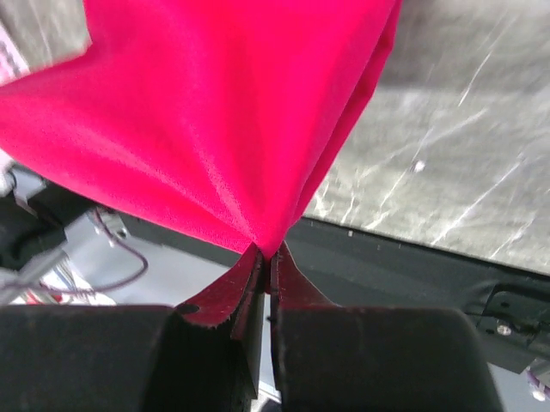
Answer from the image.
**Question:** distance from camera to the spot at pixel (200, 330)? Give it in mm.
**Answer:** 43 millimetres

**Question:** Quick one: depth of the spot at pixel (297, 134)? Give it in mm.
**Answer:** 156 millimetres

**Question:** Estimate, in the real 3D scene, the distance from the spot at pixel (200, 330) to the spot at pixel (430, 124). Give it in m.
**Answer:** 0.207 metres

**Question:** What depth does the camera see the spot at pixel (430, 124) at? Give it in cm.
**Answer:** 21.0 centimetres

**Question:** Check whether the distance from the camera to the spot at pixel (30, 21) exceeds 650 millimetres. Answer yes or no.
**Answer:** no

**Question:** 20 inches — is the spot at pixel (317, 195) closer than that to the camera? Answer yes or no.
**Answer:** yes

